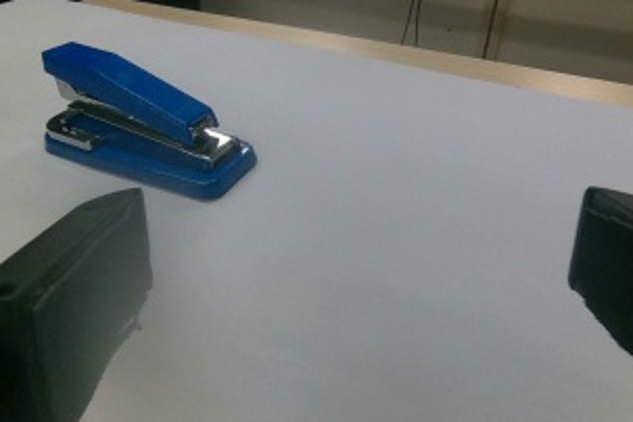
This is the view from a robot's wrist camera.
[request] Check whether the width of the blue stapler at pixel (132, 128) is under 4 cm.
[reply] no
